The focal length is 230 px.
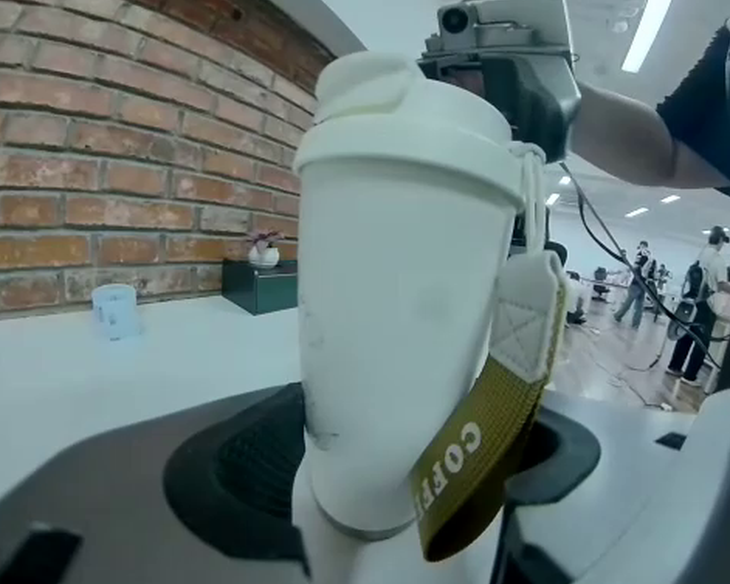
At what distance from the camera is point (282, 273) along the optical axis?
422mm

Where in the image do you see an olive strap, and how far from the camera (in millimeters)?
[484,448], 49 millimeters

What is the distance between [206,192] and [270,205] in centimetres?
15.3

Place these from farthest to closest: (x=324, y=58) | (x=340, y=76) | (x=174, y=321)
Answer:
(x=324, y=58) → (x=174, y=321) → (x=340, y=76)

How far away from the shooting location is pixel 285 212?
55.5cm

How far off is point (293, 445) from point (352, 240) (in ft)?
0.246

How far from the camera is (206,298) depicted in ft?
1.417

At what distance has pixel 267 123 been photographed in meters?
0.439

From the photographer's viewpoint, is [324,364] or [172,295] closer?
[324,364]

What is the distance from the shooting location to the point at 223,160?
15.47 inches

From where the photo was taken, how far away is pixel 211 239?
1.381ft

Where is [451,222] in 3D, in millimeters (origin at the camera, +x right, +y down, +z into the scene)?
(19, -15, 48)

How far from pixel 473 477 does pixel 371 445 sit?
30 mm

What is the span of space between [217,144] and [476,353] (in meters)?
0.543

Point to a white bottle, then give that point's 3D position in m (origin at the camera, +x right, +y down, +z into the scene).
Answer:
(408,324), at (0.010, 0.008, 0.054)

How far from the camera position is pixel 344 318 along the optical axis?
0.058 metres

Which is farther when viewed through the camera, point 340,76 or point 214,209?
point 214,209

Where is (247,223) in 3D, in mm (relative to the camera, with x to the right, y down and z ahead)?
(-262, -147, 478)

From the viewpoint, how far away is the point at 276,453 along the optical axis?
6.7cm
